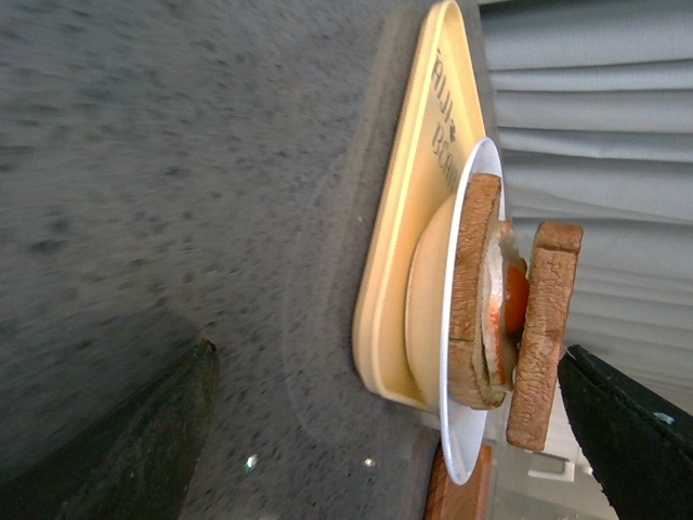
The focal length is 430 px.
point (476, 226) rearward offset from point (179, 196): 5 inches
which farther point (345, 199) or point (59, 418): point (345, 199)
measured depth of point (36, 349): 3 inches
point (584, 434) distance from lens: 4 inches
point (368, 89) z distance from camera: 7 inches
direct distance point (584, 434)–point (345, 199): 4 inches
point (179, 196) → point (59, 418) length: 2 inches
